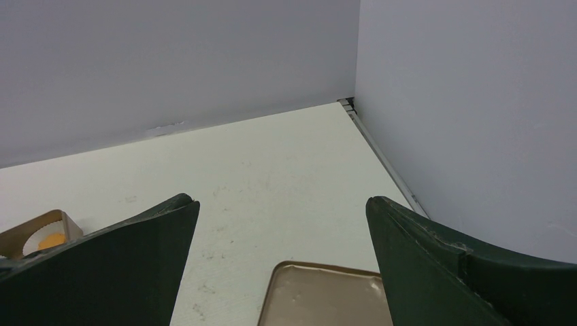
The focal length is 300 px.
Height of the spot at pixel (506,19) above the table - 11.4 inches.
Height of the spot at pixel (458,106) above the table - 6.4 inches.
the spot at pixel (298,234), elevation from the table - 0.0 inches.
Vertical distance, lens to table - 16.3 inches.
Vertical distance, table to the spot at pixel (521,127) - 7.6 inches.
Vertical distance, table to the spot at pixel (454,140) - 4.4 inches.
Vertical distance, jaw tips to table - 11.9 inches.
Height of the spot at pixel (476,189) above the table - 2.9 inches.
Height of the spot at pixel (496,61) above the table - 9.6 inches.
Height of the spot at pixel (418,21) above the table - 9.7 inches.
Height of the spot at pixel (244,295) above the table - 0.0 inches.
